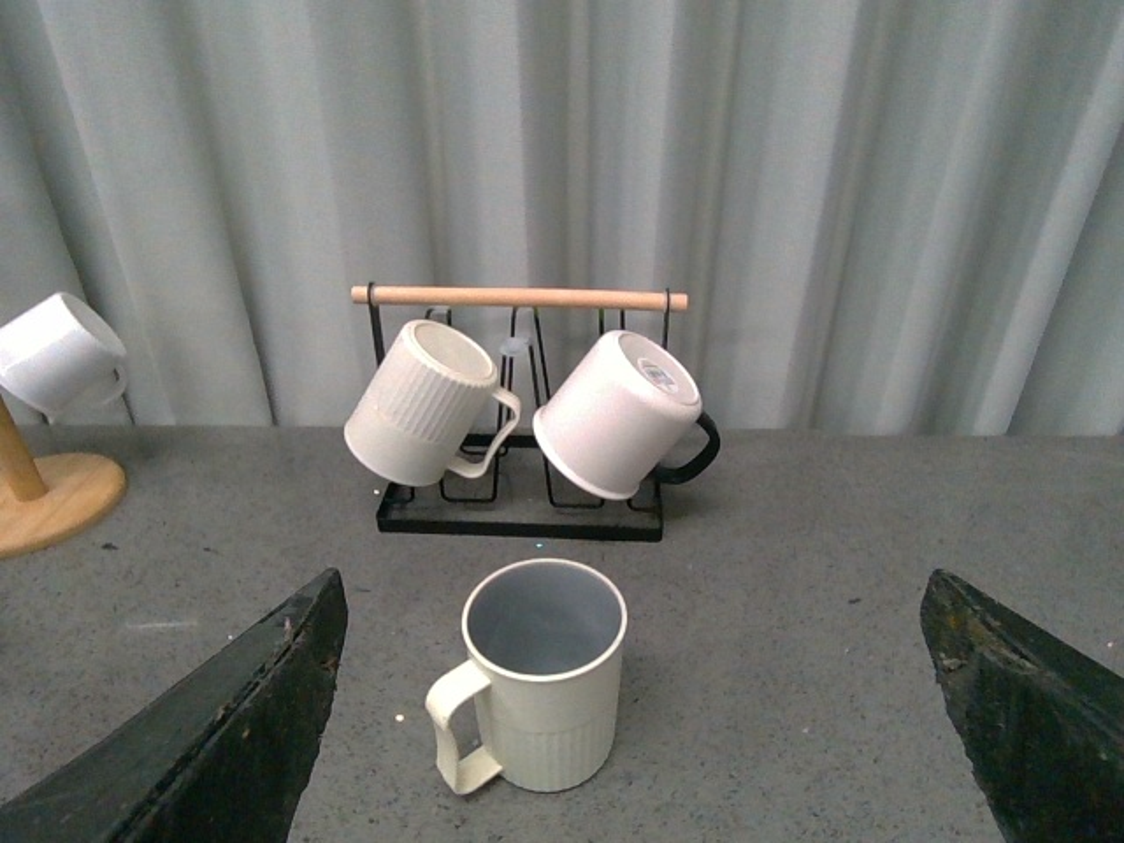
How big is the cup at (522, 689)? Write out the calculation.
Real size ≈ 11.7 cm
Edges: (513, 783), (537, 559)
Size in the image = √((537 - 513)² + (783 - 559)²) = 225 px
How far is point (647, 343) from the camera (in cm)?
50.1
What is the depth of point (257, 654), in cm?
7.8
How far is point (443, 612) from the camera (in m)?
0.482
